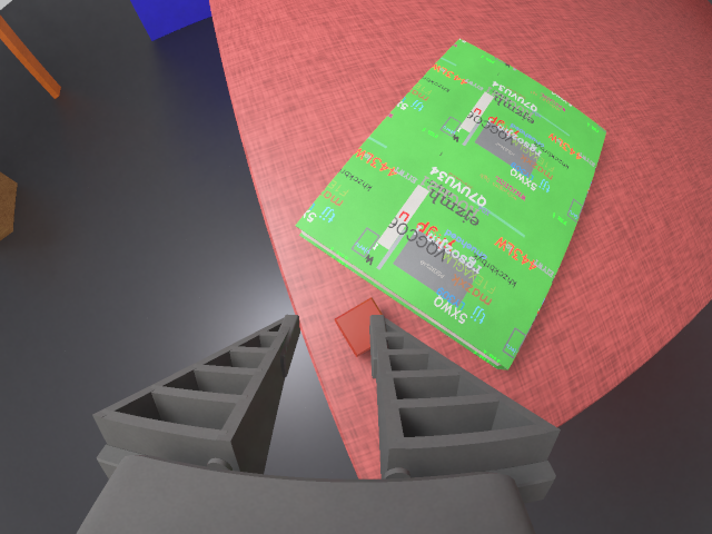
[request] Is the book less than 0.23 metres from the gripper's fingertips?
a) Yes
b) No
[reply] a) Yes
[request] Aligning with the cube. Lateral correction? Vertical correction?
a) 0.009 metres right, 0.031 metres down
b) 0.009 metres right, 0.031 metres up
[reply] a) 0.009 metres right, 0.031 metres down
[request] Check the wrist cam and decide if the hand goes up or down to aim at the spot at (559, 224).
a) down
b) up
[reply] b) up
